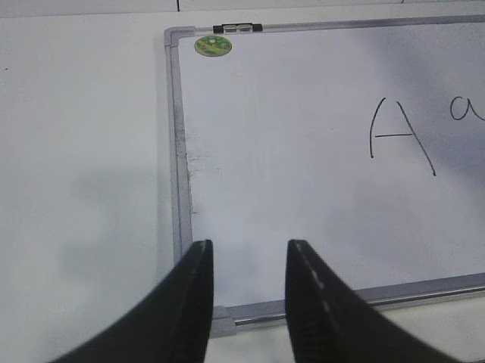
Is the gripper pointing at the sticker tightly enough, meaning within 0.05 m? Return a boolean. -> False
How far does the TCP still need to travel forward to reach the level of the sticker in metres? -> Around 0.440 m.
